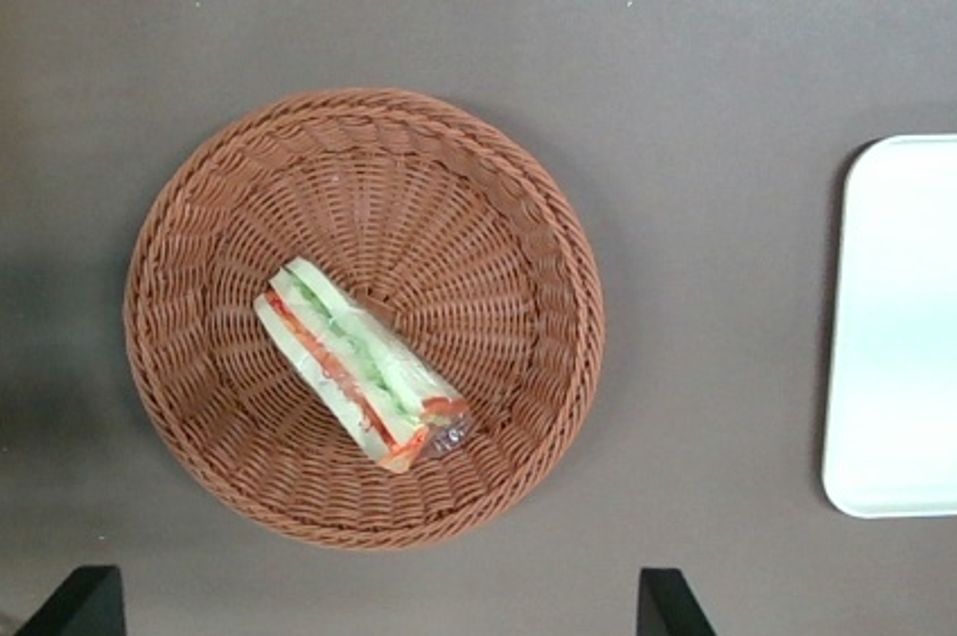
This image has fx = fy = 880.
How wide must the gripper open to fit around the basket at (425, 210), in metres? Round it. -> roughly 0.29 metres
